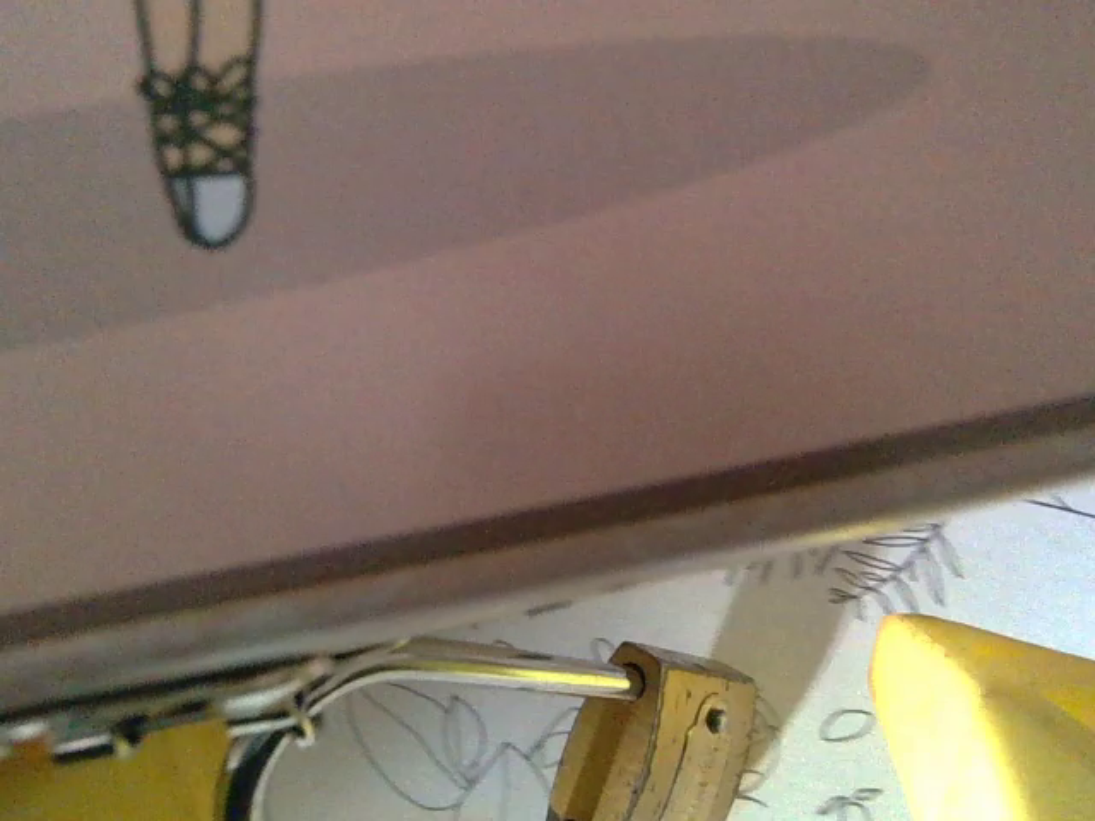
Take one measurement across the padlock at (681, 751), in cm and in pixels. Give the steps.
Physical size ~ 2.8 cm
Endpoints: (573, 727), (745, 766)
Size in pixels = sqrt((745 - 573)**2 + (766 - 727)**2) = 176 px
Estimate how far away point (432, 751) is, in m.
0.10
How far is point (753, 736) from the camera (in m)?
0.11
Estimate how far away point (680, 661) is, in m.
0.10
